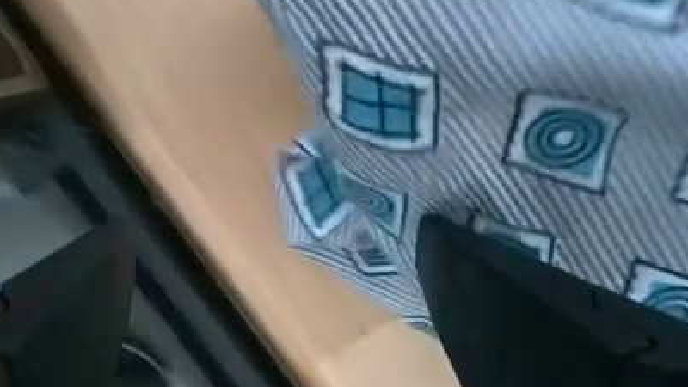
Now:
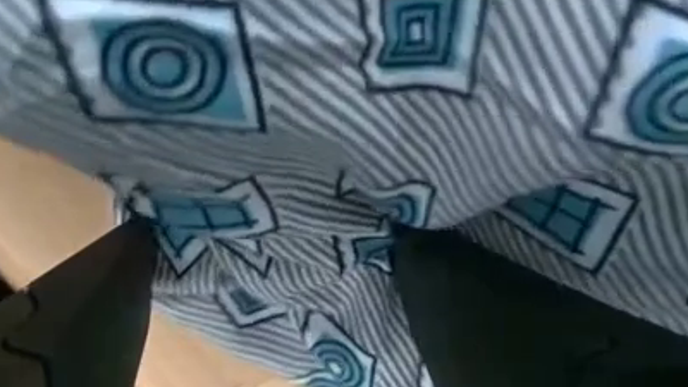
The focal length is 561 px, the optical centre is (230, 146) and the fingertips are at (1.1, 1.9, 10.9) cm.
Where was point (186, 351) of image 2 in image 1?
[324, 287]
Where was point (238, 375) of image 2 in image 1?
[365, 313]
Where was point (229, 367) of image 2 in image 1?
[358, 303]
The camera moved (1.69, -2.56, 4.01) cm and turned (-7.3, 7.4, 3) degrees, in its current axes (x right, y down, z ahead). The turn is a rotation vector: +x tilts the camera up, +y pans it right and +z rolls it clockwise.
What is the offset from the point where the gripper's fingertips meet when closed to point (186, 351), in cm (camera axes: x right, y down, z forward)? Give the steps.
In image 1: (324, 287)
Lens distortion: small
Corrected for the turn = (324, 287) rotated by (7.3, -7.4, -3) degrees = (254, 209)
Shift in y = 209 - 351 = -142 px
Pixels from centre = 209 - 146 = 63 px
Depth = (focal length * move down - pixels from centre * move ahead) / shift = (561 * (-2.56) - 63 * 4.01) / (-142) = (-1436.16 - 252.63) / (-142) = -1688.79 / (-142) = 11.9 cm
Right of the camera = (x - centre x) * depth / focal length = (186 - 230) * 11.9 / 561 = -0.9 cm
Down from the camera = (y - centre y) * depth / focal length = (351 - 146) * 11.9 / 561 = 4.3 cm
Offset = (right, down, depth) - fingertips = (-0.9, 4.3, 11.9) - (1.1, 1.9, 10.9) = (-2.0, 2.4, 1.0) cm
Between the fingers? no
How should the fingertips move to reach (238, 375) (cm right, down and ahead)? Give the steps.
In image 1: (365, 313)
Lens distortion: small
Corrected for the turn = (365, 313) rotated by (7.3, -7.4, -3) degrees = (294, 230)
Shift in y = 230 - 375 = -145 px
Pixels from centre = 230 - 146 = 84 px
Depth = (focal length * move down - pixels from centre * move ahead) / shift = (561 * (-2.56) - 84 * 4.01) / (-145) = (-1436.16 - 336.84) / (-145) = -1773 / (-145) = 12.2 cm
Right of the camera = (x - centre x) * depth / focal length = (238 - 230) * 12.2 / 561 = 0.2 cm
Down from the camera = (y - centre y) * depth / focal length = (375 - 146) * 12.2 / 561 = 5.0 cm
Offset = (right, down, depth) - fingertips = (0.2, 5.0, 12.2) - (1.1, 1.9, 10.9) = (-0.9, 3.1, 1.3) cm
Between the fingers? no
